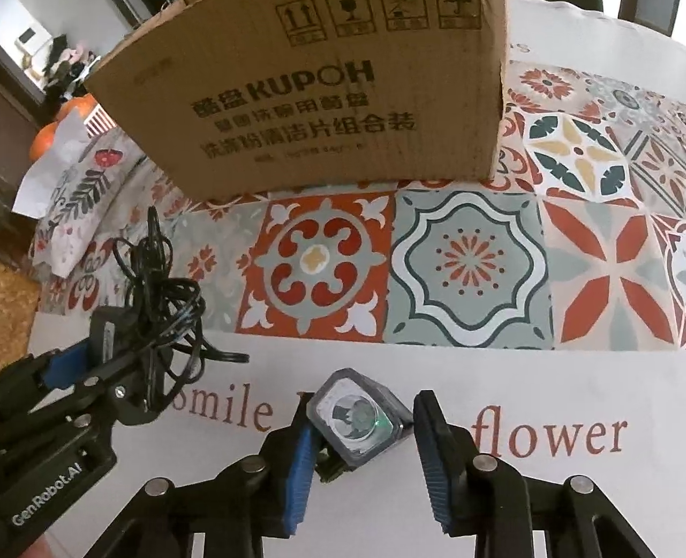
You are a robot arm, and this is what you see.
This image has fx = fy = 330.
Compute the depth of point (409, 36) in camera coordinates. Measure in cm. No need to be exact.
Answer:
11
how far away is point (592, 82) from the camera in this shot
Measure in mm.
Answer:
217
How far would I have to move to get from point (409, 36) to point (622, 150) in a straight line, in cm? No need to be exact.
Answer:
20
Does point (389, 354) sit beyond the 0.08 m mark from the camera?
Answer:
Yes
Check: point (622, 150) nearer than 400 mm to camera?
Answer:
Yes
